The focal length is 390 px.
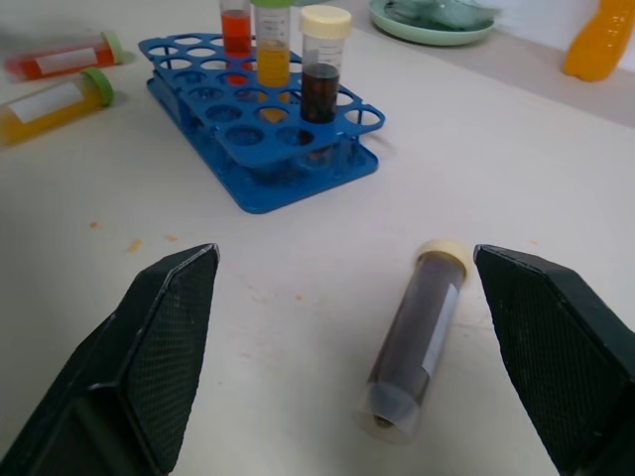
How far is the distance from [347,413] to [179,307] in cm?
13.4

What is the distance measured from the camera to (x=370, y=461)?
166 mm

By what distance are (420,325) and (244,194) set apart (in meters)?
0.158

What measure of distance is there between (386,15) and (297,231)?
1.493 ft

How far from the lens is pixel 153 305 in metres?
0.067

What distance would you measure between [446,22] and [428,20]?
1.11 inches

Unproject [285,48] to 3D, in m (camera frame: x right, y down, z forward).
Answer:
(-0.021, -0.155, 0.326)

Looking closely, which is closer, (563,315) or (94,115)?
(563,315)

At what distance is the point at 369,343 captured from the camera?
211 millimetres

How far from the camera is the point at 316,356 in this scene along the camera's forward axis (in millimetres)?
203

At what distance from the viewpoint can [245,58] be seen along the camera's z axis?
1.235 ft

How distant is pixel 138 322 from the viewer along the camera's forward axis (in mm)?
63

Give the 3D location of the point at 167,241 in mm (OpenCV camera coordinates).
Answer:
(-94, 4, 258)

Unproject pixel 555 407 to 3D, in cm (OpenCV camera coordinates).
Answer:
(4.4, 3.1, 7.0)

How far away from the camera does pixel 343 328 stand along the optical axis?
0.712ft

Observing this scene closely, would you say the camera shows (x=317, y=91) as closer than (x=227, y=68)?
Yes

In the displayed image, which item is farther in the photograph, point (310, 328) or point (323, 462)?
point (310, 328)

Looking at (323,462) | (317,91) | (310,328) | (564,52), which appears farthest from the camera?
(564,52)

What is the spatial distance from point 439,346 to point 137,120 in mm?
326

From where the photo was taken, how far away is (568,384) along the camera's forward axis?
0.066 m

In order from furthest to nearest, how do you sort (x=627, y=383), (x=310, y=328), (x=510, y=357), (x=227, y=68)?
1. (x=227, y=68)
2. (x=310, y=328)
3. (x=510, y=357)
4. (x=627, y=383)

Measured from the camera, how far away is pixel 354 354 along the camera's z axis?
0.205m

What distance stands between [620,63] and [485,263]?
2.108 ft
